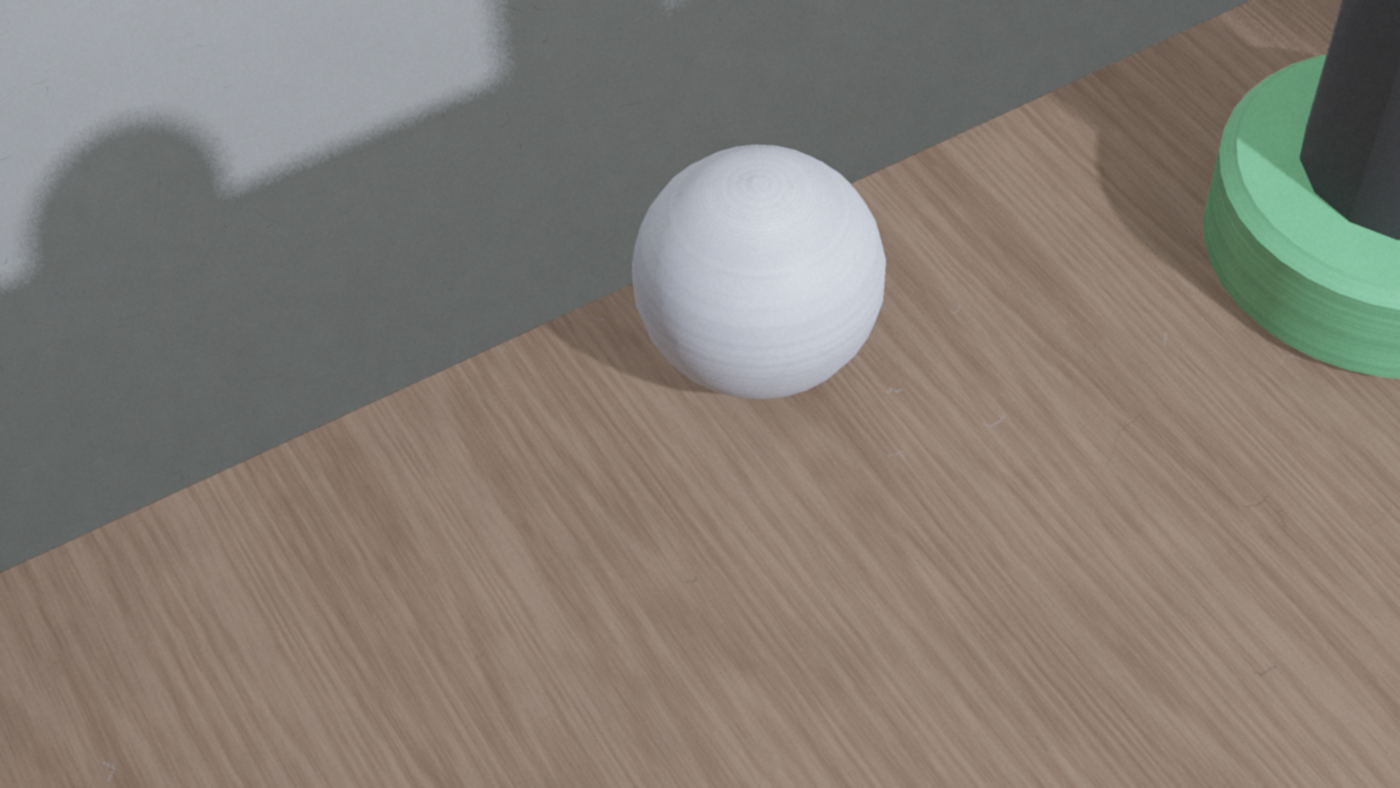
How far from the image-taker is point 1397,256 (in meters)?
0.557

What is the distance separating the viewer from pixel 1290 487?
553 mm

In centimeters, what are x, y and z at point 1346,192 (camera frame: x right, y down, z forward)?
(17.1, -5.3, 56.0)

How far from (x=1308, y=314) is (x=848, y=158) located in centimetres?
64.3

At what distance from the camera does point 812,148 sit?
117.1 centimetres

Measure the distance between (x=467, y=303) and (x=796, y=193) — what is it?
59.0 cm

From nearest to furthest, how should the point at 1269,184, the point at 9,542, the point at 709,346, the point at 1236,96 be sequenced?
the point at 709,346
the point at 1269,184
the point at 1236,96
the point at 9,542

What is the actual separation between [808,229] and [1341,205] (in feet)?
0.486

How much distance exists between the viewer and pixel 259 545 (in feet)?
1.795

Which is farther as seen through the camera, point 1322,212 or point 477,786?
point 1322,212

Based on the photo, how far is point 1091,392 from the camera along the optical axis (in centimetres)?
57.4

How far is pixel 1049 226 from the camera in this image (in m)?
0.613

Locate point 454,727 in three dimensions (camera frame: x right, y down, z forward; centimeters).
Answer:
(-5.9, 8.1, 51.3)

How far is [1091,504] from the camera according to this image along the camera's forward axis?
21.70 inches

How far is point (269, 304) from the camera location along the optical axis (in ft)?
3.364

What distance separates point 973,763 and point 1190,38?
10.59 inches

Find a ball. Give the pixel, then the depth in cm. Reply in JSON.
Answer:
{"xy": [758, 272], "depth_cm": 52.5}

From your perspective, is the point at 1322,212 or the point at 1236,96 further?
the point at 1236,96
